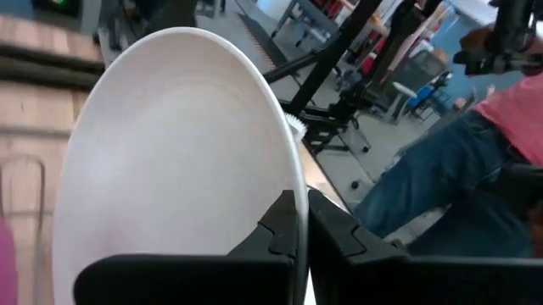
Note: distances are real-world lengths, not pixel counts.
1. how far is it pixel (443, 196) to pixel (361, 230)
Roughly is fine. Say it as you would aloud.
Eighty-six centimetres.
2. Quick one: depth of pixel (471, 46)? Roughly is fine. Say it as you would aloud.
Sixty-one centimetres.
3. Pixel (422, 84) and pixel (200, 36): which is further from the camera?
Pixel (422, 84).
4. Estimate the distance from the camera to pixel (477, 148). Roughly is fine. Say it as you would aloud.
Seventy-one centimetres.
5. Distance from pixel (405, 222) to pixel (200, 36)? Roughly is fine. Say it as you would aloud.
Ninety centimetres.
6. How far from pixel (422, 84) is pixel (477, 148)? Roughly is fine. Say it as you would aloud.
Three hundred fifteen centimetres.
7. How much distance separates the camera from pixel (405, 222)? Roughly is fine. Say it as you would aloud.
Eighty-six centimetres.
